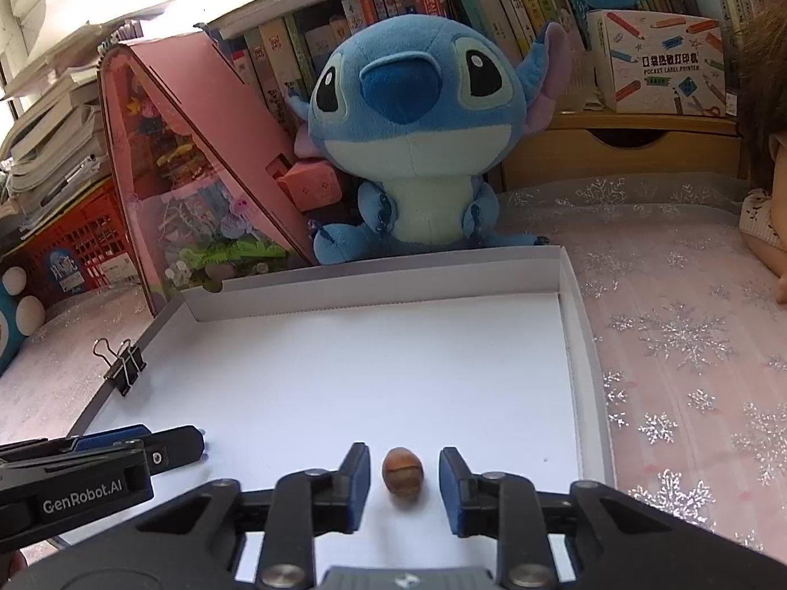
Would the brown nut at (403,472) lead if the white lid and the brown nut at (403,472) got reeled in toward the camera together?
Yes
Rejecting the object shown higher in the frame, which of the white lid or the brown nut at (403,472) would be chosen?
The brown nut
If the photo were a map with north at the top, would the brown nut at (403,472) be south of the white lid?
Yes
